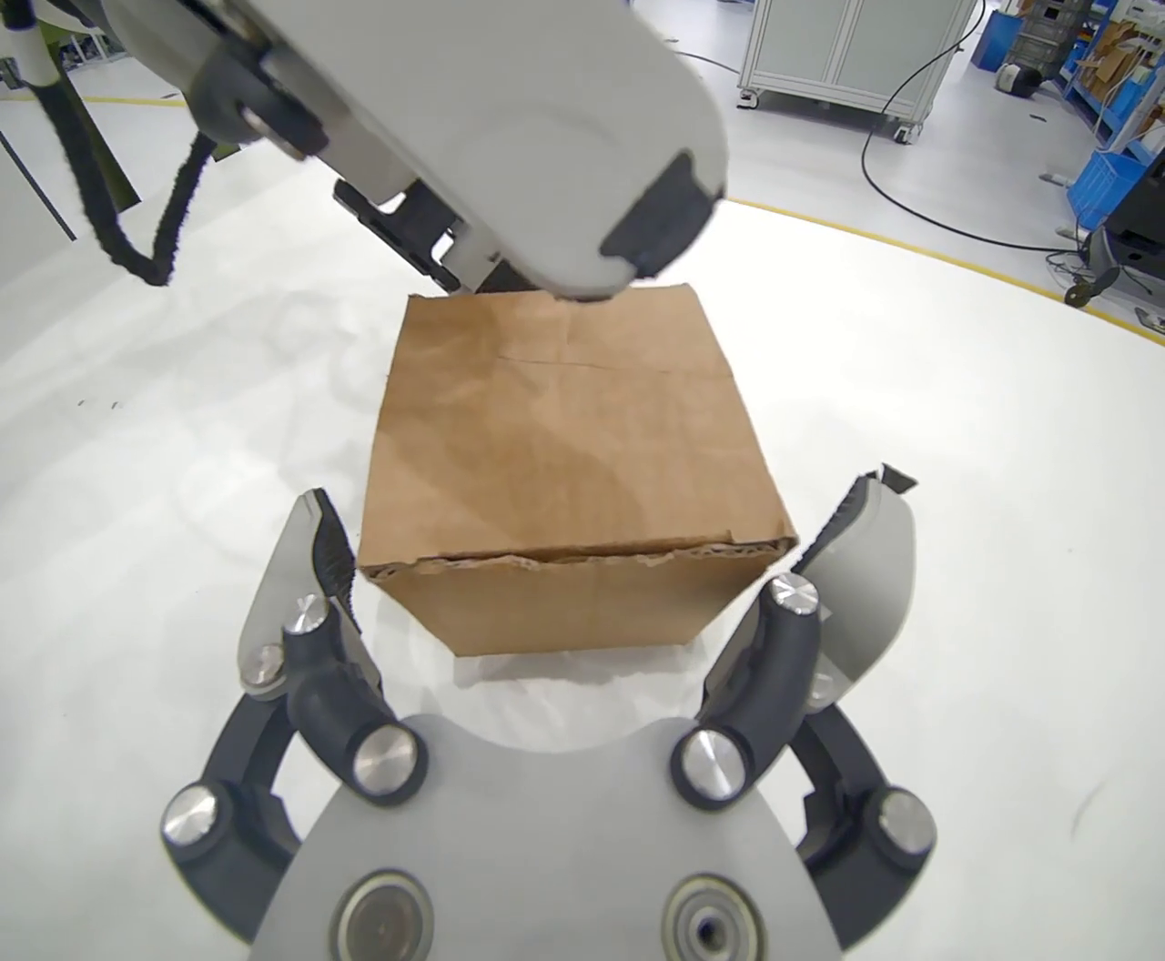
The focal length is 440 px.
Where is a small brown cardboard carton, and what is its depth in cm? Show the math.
Position in the image: (572, 485)
Opposite edges: (369, 479), (764, 463)
Size in the image = √((764 - 369)² + (479 - 463)²) = 395 px
True size ≈ 7.8 cm
Depth = focal length · true size / size in the image = 440 · 7.8 / 395 = 8.7 cm
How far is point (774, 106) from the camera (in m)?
2.29
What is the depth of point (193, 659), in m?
0.15
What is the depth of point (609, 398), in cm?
9.6
